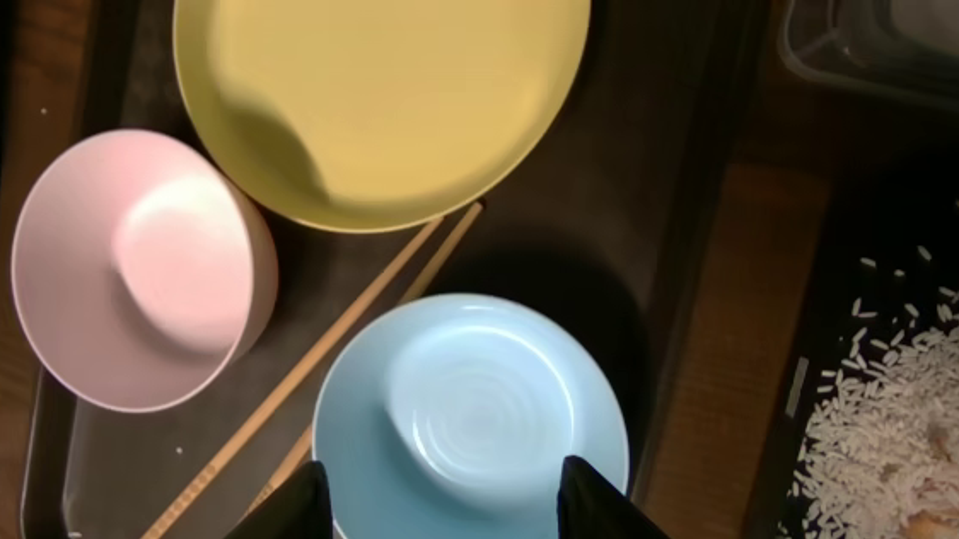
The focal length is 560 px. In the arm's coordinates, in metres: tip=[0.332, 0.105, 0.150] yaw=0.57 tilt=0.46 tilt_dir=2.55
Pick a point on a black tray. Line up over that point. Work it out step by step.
Black tray: pixel (581, 246)
Where the gripper would land: (503, 380)
Gap right in the image ~ 0.033 m
Gap up in the image ~ 0.059 m
Image right, in the arm's axes = (cos(yaw), sin(yaw)) = (cos(0.57), sin(0.57)) = (0.842, 0.540)
Image up, in the arm's axes = (-sin(yaw), cos(yaw)) = (-0.540, 0.842)
Move = gap right * image right + gap up * image up = 0.033 * (0.842, 0.540) + 0.059 * (-0.540, 0.842) = (-0.004, 0.067) m
New position = tip + move = (0.332, 0.105) + (-0.004, 0.067) = (0.328, 0.172) m
Length of the move = sqrt((-0.004)**2 + 0.067**2) = 0.067 m
Already lined up (within 0.02 m)? 0.067 >= 0.02, so no
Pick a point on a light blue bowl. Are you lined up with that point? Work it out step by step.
Light blue bowl: pixel (466, 393)
Where the gripper would land: (503, 380)
Gap right in the image ~ -0.017 m
Gap up in the image ~ -0.007 m
Image right, in the arm's axes = (cos(yaw), sin(yaw)) = (cos(0.57), sin(0.57)) = (0.842, 0.540)
Image up, in the arm's axes = (-sin(yaw), cos(yaw)) = (-0.540, 0.842)
Move = gap right * image right + gap up * image up = -0.017 * (0.842, 0.540) + (-0.007) * (-0.540, 0.842) = (-0.011, -0.015) m
New position = tip + move = (0.332, 0.105) + (-0.011, -0.015) = (0.321, 0.090) m
Length of the move = sqrt((-0.011)**2 + (-0.015)**2) = 0.019 m
Lined up (within 0.02 m)? 0.019 < 0.02, so yes
